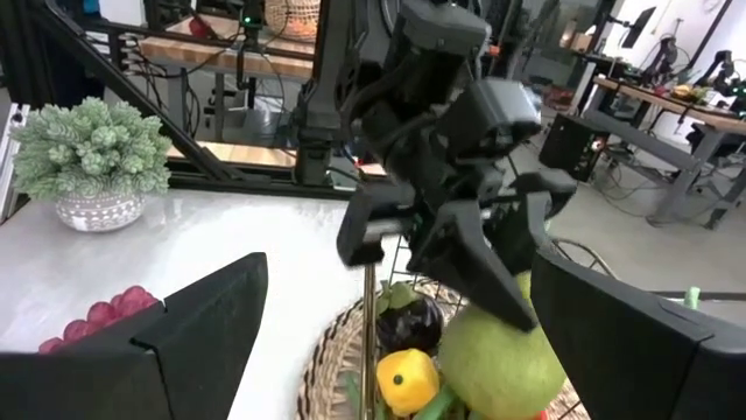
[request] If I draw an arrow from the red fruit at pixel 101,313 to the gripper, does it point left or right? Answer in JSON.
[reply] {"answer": "right"}
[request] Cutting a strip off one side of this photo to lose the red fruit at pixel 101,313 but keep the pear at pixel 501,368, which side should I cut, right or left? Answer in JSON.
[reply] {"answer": "left"}
